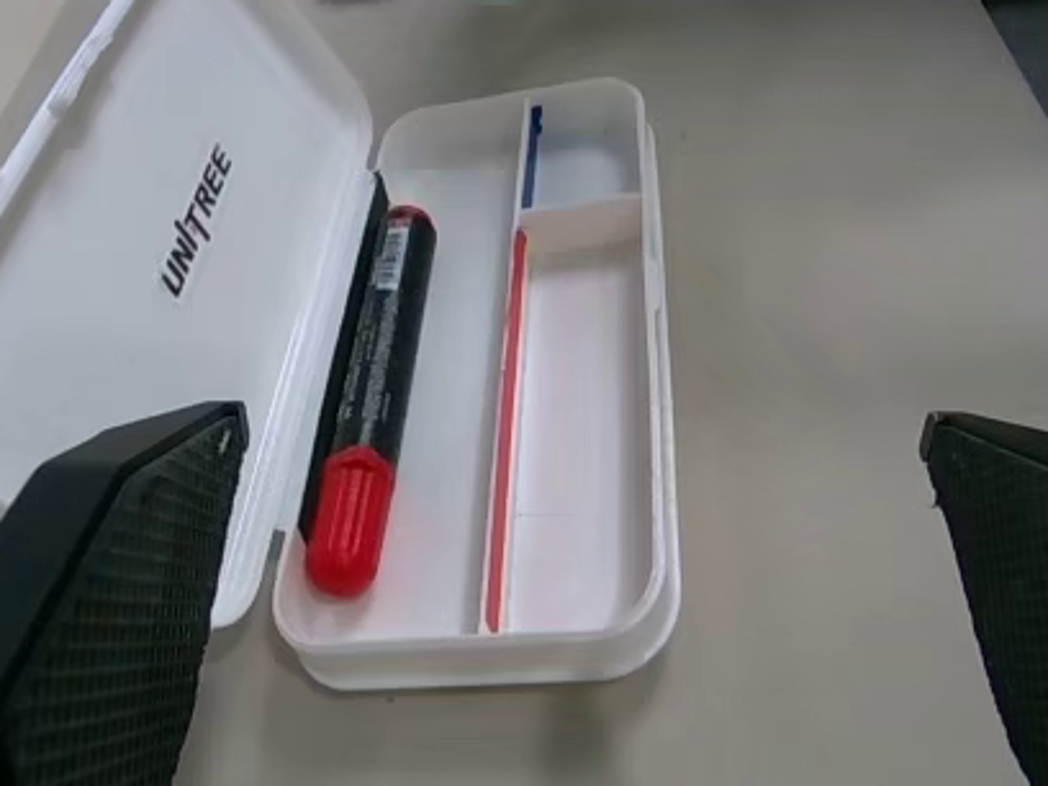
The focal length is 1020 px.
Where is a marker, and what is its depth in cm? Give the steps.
Pixel: (358, 471)
Edge pixels: (341, 395), (407, 408)
Size in the image = √((407 - 341)² + (408 - 395)²) = 67 px
Real size ≈ 1.6 cm
Distance from the camera = focal length × real size / size in the image = 1020 × 1.6 / 67 = 24.4 cm
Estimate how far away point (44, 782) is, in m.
0.063
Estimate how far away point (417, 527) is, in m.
0.239
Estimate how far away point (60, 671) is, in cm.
6.4
